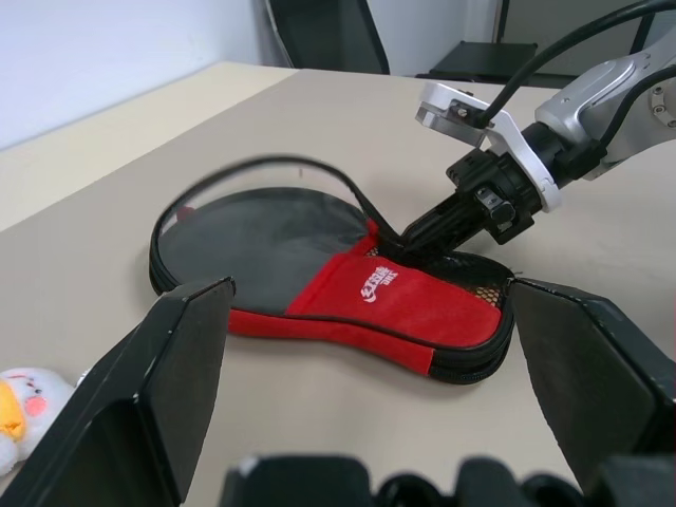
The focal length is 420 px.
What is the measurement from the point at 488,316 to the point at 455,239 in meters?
0.069

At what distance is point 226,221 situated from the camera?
13.91 inches

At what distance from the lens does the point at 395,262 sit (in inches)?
12.06

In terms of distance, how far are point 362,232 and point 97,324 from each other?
20.3cm

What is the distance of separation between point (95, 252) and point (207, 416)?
0.321 metres

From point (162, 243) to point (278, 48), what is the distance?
816 mm

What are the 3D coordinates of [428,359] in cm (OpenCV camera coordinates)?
(5.0, 5.8, 23.0)

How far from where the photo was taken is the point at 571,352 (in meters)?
0.076

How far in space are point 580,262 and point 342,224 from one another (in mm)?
185

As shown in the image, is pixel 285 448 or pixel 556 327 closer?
pixel 556 327

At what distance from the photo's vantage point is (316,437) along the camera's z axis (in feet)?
0.718

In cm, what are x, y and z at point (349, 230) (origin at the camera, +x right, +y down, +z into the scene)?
(0.9, -2.0, 33.8)

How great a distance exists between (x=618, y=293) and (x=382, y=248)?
6.58 inches

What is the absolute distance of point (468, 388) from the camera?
238 mm

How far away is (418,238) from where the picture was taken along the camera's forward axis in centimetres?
29.8

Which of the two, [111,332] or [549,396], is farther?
[111,332]

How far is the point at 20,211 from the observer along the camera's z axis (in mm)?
414

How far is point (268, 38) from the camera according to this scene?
95.1 centimetres

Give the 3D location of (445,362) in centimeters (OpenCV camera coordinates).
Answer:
(5.9, 5.9, 23.0)

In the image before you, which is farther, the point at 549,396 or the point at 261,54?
the point at 261,54

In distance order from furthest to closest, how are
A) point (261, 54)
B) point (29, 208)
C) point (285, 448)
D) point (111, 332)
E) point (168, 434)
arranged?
point (261, 54), point (29, 208), point (111, 332), point (285, 448), point (168, 434)

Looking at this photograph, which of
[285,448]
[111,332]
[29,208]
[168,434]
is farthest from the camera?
[29,208]

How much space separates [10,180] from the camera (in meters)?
0.471
